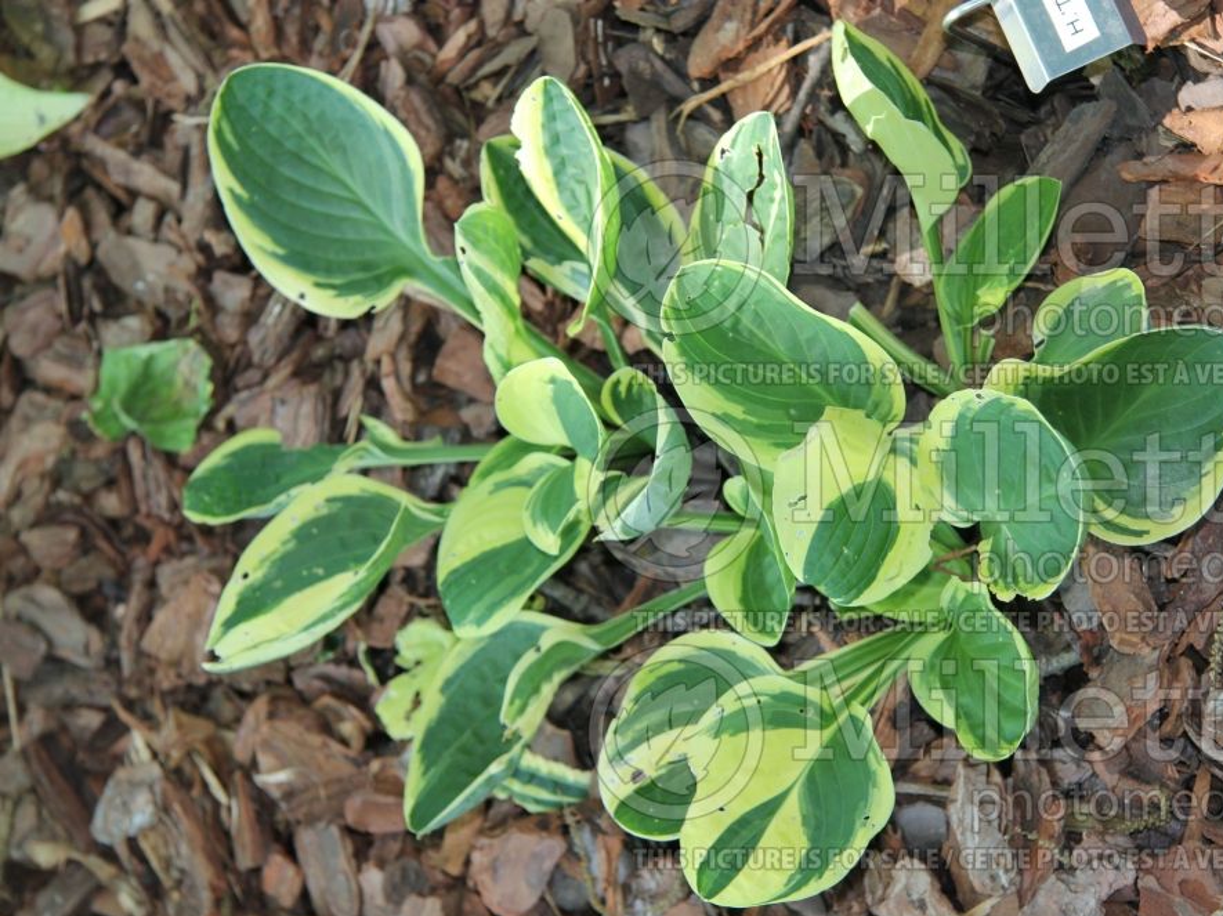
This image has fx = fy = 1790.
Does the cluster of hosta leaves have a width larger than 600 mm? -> No
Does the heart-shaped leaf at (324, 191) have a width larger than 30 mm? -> Yes
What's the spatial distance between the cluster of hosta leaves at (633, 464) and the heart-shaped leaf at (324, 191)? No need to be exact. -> 120 mm
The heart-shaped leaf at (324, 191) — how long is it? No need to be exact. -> 96 mm
